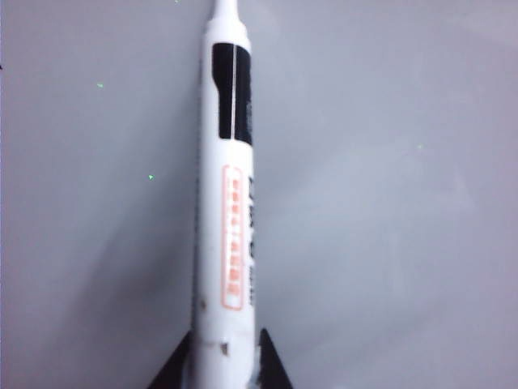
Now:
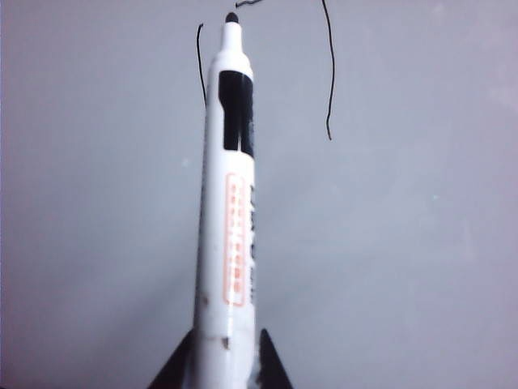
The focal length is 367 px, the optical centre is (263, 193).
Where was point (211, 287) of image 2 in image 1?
moved
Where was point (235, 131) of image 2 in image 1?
moved
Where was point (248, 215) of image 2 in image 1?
moved
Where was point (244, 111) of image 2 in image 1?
on the gripper
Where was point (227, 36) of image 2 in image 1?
moved
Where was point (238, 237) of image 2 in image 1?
moved
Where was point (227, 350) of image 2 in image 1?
moved
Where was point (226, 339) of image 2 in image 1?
moved
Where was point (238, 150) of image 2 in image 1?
moved
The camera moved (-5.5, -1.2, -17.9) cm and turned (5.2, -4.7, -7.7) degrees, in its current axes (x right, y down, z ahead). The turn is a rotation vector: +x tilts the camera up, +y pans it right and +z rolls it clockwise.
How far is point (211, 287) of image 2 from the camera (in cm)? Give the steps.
In image 1: it moved, so can't triangulate
Depth by eye ≈ 7.8 cm
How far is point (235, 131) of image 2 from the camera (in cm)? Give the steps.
In image 1: it moved, so can't triangulate
Depth by eye ≈ 9.2 cm
